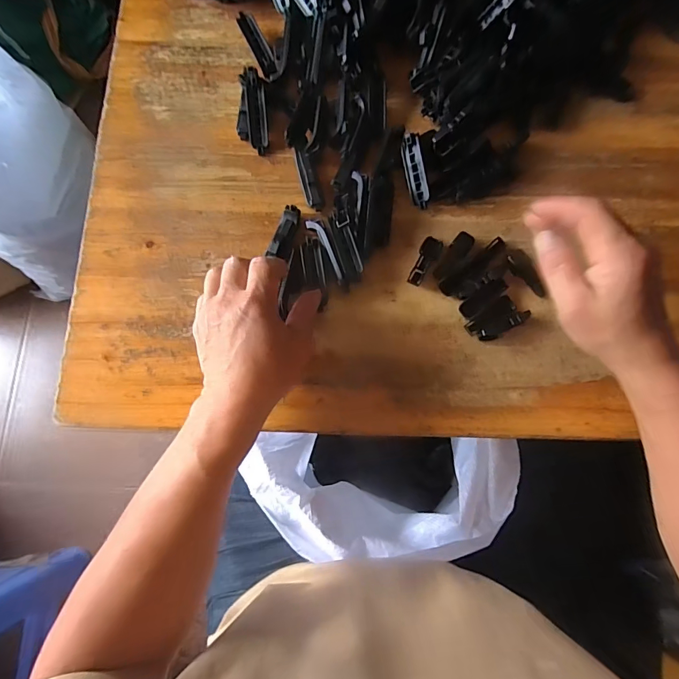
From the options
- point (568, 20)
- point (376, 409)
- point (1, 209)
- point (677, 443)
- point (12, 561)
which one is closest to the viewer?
point (677, 443)

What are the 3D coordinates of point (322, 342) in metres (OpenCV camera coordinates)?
(-0.016, 0.003, 0.383)

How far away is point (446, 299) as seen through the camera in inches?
15.38

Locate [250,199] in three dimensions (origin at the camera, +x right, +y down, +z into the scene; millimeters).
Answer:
(-88, -140, 414)

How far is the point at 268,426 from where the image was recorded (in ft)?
1.189

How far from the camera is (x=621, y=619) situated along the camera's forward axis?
472 millimetres

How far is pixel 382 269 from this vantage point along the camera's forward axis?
40.0cm

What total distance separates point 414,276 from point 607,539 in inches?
16.16

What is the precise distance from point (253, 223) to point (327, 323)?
126 mm

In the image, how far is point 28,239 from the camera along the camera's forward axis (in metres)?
0.849

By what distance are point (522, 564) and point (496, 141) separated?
1.615 ft

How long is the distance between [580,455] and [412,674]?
39.8 cm

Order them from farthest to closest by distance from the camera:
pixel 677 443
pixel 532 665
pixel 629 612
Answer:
pixel 629 612 > pixel 677 443 > pixel 532 665

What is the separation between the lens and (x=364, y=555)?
17.72 inches

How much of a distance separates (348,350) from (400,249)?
0.113 m

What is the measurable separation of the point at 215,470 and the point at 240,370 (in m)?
0.073

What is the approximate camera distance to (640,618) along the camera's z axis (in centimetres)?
46.7

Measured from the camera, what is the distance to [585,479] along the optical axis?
0.532 meters

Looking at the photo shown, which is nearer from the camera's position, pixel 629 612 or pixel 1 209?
pixel 629 612

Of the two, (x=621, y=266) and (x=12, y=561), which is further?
(x=12, y=561)

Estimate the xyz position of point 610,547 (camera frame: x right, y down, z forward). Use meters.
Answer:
(0.327, 0.251, 0.501)

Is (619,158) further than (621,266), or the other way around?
(619,158)

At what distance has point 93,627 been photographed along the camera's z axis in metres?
0.264
